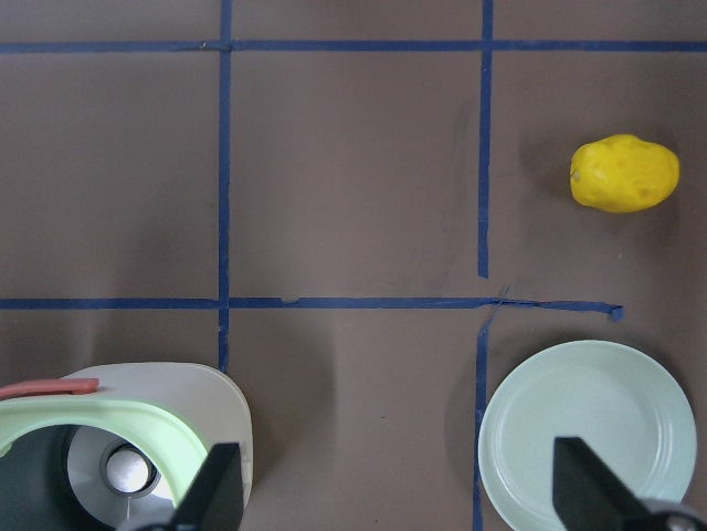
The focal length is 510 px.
What distance separates pixel 447,280 from pixel 641,487, in centimetres?

26.8

From the camera, how far is pixel 151,319, in centimetres?

49.3

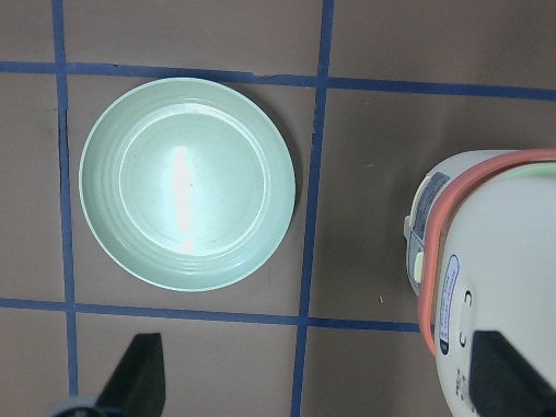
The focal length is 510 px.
What distance separates pixel 391,23 from pixel 199,92, in centimetres?

18.6

From the camera, how far is pixel 15,204, in centimetres?

49.6

